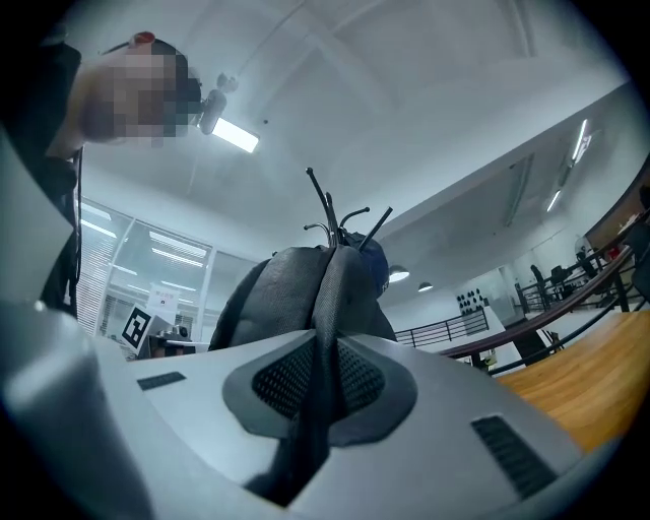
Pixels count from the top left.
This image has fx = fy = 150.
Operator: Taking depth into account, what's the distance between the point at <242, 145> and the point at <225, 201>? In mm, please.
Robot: 1177 mm
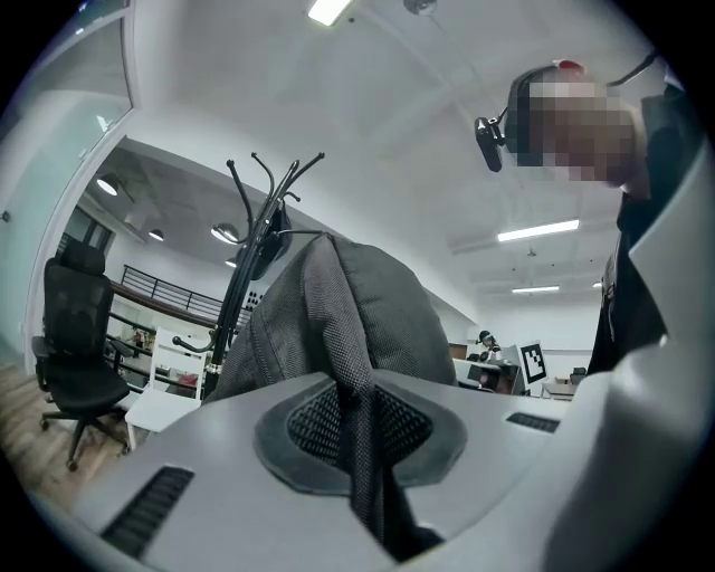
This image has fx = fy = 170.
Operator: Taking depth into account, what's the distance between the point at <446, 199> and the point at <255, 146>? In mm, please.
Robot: 2693 mm
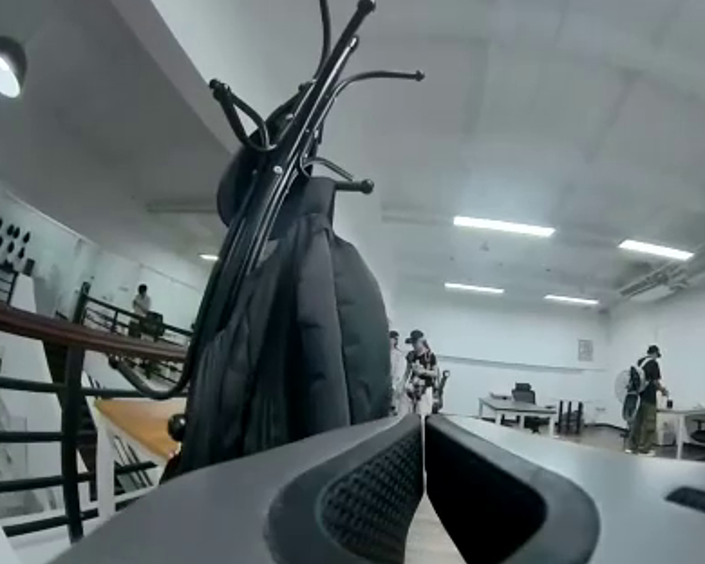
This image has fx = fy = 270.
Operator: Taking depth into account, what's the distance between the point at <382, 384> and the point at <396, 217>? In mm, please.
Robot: 3971 mm
